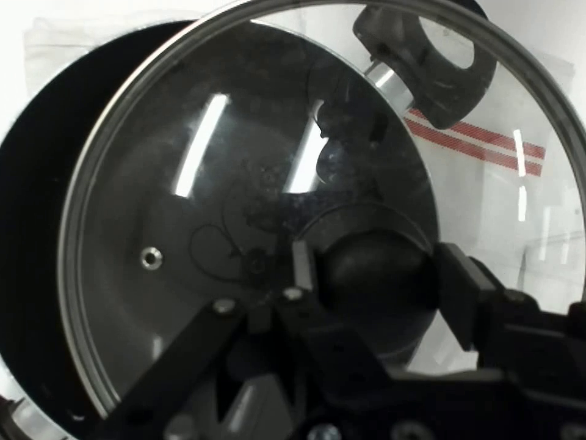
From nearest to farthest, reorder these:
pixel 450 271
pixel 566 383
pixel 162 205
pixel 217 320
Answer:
1. pixel 566 383
2. pixel 217 320
3. pixel 450 271
4. pixel 162 205

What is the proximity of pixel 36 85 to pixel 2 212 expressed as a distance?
125 millimetres

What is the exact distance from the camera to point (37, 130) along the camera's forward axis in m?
0.250

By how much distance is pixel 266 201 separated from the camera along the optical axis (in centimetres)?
21.4

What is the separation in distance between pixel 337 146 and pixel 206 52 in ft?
0.249

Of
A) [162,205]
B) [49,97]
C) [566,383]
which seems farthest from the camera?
[49,97]

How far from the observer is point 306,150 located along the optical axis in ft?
0.703

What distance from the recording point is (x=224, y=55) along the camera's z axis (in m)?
0.211

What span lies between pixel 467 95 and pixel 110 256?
198 mm

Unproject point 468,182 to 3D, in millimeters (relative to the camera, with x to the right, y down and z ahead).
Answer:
(147, -32, 377)

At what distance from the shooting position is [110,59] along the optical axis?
0.247m

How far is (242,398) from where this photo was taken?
11.7 centimetres

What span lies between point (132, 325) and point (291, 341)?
0.426 ft

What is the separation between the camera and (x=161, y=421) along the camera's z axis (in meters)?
0.082

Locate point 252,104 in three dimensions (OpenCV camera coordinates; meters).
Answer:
(-0.019, -0.054, 0.212)

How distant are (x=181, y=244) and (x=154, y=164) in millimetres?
40

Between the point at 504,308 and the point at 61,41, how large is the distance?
344 millimetres

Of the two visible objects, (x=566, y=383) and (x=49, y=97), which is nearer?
(x=566, y=383)

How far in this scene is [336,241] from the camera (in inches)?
6.57

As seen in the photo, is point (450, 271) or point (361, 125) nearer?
point (450, 271)

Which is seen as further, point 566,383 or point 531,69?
point 531,69

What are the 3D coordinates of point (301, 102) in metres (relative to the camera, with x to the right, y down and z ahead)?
(0.004, -0.056, 0.214)

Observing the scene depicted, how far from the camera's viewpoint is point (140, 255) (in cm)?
21.1
